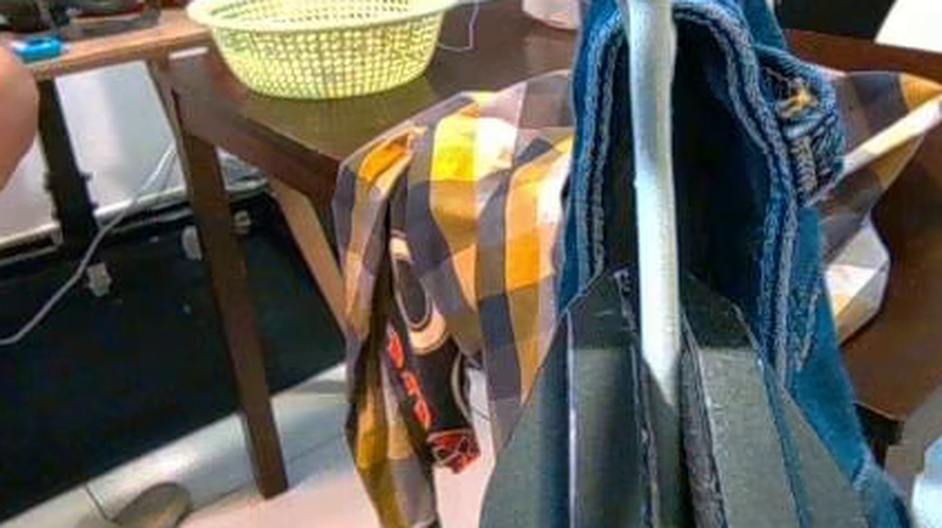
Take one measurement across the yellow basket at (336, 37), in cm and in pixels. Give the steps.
True size ~ 22.2 cm
Endpoints: (214, 37), (437, 37)
Size in pixels = 437 - 214 = 223 px
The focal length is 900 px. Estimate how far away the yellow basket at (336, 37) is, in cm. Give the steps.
Distance from the camera = focal length * true size / size in pixels = 900 * 22.2 / 223 = 89.6 cm
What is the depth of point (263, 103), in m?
0.933
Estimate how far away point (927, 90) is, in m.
0.696
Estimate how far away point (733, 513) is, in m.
0.067
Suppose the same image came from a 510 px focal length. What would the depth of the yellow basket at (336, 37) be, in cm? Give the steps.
Distance from the camera = focal length * true size / size in pixels = 510 * 22.2 / 223 = 50.8 cm
